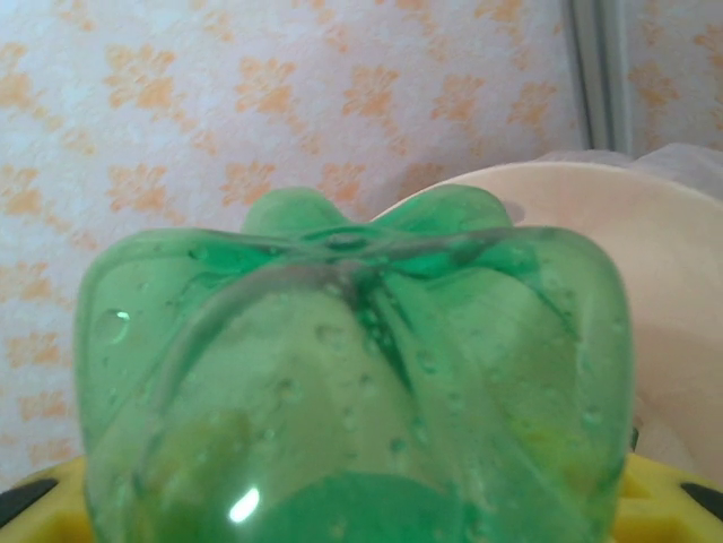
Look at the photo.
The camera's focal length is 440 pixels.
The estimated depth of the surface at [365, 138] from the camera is 430 millimetres.
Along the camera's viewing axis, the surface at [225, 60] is 343 millimetres out.
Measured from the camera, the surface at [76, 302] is 433 millimetres away.
